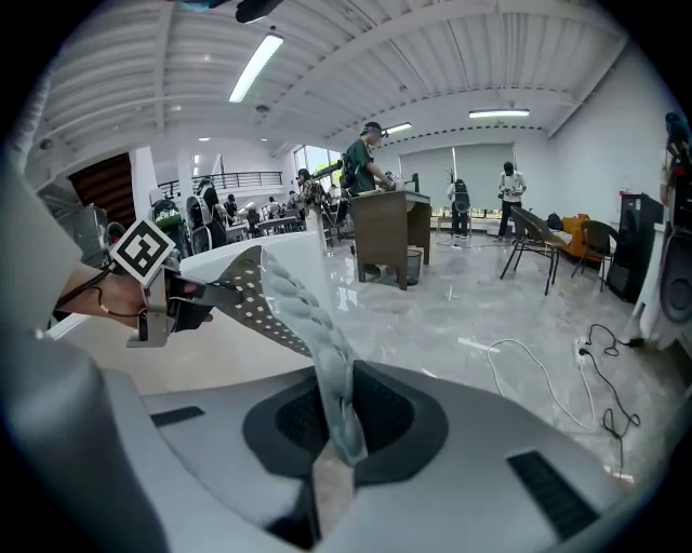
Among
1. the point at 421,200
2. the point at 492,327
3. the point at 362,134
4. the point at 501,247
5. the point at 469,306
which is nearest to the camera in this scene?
the point at 492,327

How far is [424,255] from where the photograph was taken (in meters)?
1.644

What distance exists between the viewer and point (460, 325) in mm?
731

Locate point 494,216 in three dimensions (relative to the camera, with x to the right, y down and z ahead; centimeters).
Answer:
(339.2, -157.6, 297.1)

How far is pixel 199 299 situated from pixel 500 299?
1.363 metres

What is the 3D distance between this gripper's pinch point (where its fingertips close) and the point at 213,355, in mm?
394

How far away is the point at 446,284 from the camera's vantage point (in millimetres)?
1157

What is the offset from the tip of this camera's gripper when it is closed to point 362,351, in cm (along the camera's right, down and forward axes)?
(6.3, 24.5, 58.3)

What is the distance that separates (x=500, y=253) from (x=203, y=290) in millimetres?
2735

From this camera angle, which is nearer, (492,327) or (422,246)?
(492,327)

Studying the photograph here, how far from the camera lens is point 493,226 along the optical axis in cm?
292.9

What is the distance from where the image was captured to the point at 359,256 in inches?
53.21

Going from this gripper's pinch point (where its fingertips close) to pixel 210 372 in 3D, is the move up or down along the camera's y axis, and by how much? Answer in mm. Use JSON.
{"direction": "down", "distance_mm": 163}

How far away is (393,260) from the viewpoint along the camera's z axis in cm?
117.2

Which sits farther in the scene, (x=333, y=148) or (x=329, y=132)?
(x=333, y=148)

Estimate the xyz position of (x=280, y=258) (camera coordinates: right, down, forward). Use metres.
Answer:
(-0.181, -0.065, 0.408)

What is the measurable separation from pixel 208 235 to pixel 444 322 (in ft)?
8.572

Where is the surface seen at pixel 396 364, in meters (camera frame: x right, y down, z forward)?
(0.181, 0.318, 0.597)

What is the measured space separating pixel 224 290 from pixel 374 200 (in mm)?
1113

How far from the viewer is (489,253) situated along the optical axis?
175.5cm

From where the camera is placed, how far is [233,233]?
2.313m

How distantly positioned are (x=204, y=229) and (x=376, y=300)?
226.7 cm

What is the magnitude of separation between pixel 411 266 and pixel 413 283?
14.5cm

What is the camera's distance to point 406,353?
64.2 cm

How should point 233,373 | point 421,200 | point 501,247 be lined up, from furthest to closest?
point 501,247 > point 421,200 > point 233,373

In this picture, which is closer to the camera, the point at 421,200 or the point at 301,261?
the point at 301,261

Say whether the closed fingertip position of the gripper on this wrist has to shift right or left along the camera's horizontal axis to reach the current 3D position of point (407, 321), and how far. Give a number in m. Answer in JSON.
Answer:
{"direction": "right", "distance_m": 0.310}
